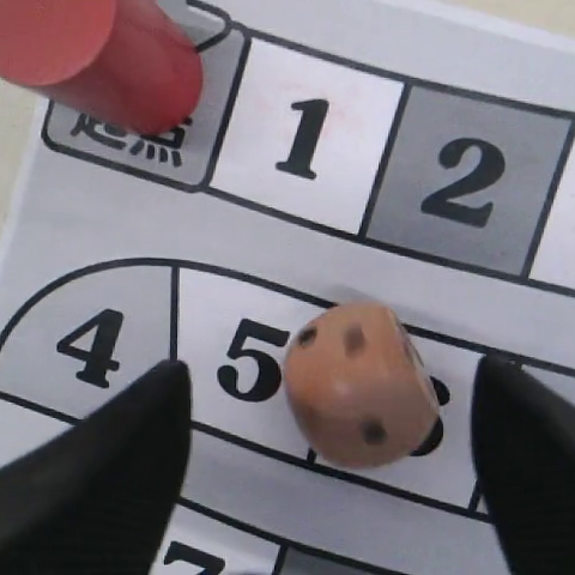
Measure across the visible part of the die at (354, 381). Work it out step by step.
True span ≈ 3.9 cm
Edges: (321, 316), (394, 461)
Span in pixels = √((394 − 321)² + (461 − 316)²) = 162 px
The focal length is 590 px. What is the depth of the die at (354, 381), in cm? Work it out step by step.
Depth = focal length × true span / span in pixels = 590 × 3.9 / 162 = 14.2 cm
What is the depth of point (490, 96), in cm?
16.3
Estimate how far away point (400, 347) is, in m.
0.140
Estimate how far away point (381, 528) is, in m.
0.169
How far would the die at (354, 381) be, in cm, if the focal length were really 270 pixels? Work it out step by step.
Depth = focal length × true span / span in pixels = 270 × 3.9 / 162 = 6.5 cm
